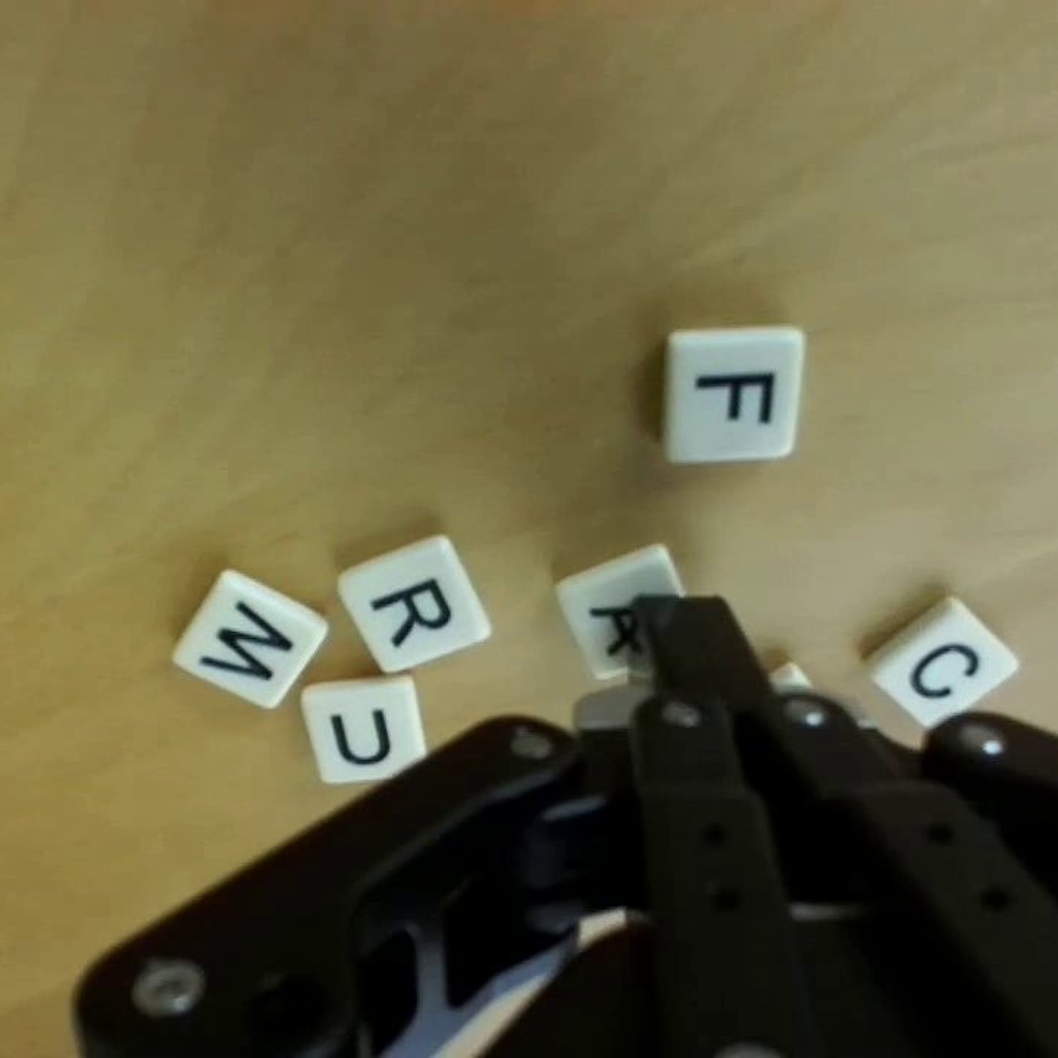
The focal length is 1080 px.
Seen from the camera, the white tile at (410,600) lies at a depth of 6 in.
